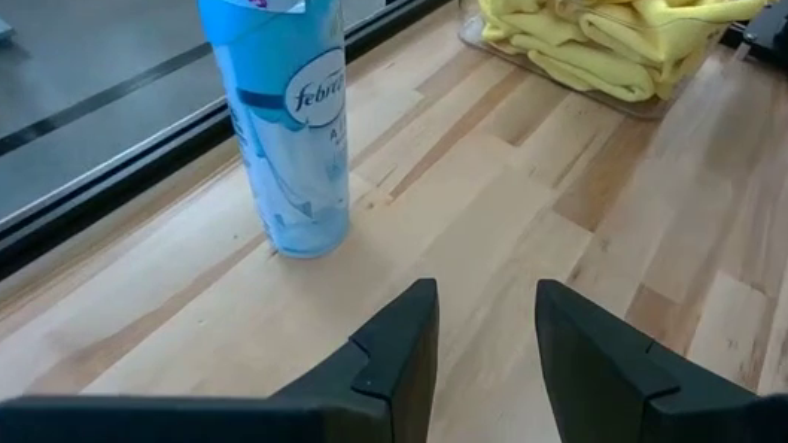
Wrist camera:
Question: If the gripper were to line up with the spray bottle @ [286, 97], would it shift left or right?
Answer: left

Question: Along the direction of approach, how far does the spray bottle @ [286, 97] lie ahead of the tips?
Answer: about 12.6 centimetres

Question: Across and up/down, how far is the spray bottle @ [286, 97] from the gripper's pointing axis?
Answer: left 8.4 centimetres and up 3.3 centimetres

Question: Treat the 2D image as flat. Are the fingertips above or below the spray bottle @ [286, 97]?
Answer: below

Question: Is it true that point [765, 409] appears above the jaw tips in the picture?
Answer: no

